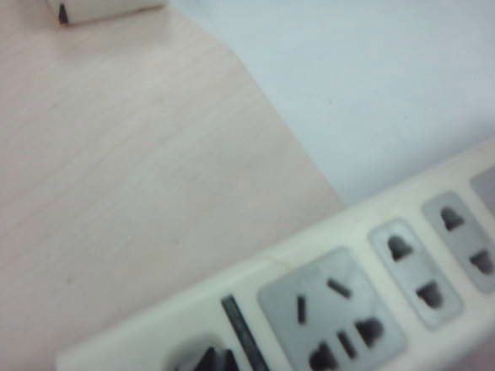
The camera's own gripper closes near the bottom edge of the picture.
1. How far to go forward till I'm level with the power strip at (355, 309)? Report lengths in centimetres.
About 1.9 cm.
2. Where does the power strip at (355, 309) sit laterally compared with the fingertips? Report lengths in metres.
Roughly 0.038 m right.
